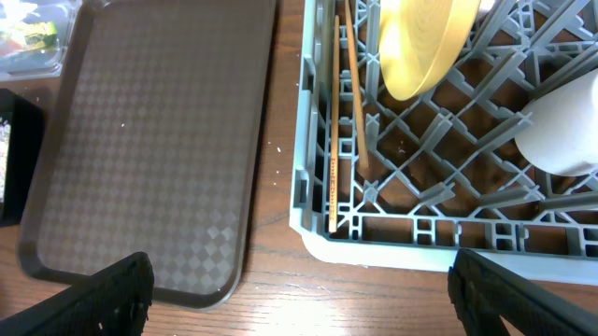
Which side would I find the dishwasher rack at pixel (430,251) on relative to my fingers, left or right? Right.
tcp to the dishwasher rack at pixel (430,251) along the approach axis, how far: 0.141 m.
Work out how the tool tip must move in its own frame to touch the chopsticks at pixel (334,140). 0.038 m to the right, 0.036 m down, 0.228 m forward.
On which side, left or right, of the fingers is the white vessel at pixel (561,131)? Right.
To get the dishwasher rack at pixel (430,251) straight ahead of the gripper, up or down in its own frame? Down.
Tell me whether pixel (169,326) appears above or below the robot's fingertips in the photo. Below.
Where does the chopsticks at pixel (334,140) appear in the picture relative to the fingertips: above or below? Above.
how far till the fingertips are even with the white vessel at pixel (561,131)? 0.150 m.
